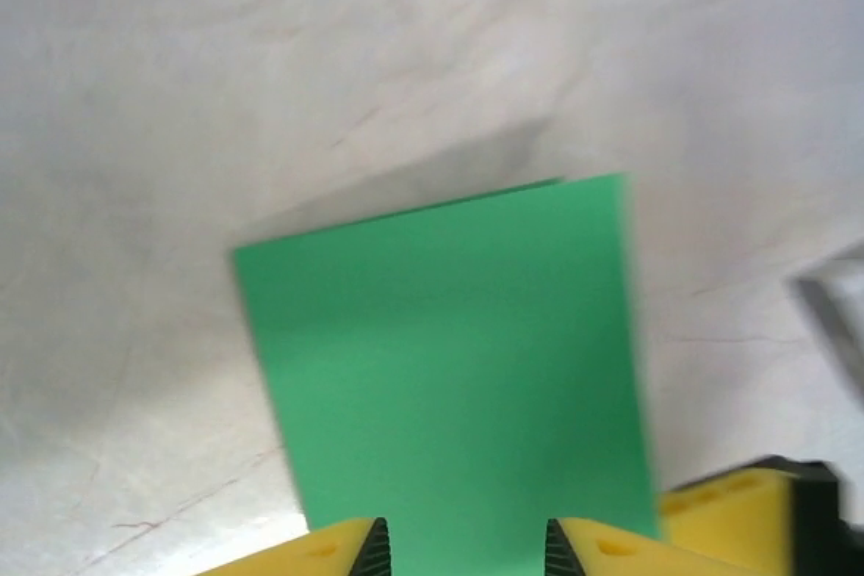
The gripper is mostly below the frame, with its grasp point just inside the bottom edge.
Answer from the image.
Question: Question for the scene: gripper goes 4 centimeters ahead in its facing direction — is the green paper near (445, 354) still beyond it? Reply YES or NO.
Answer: YES

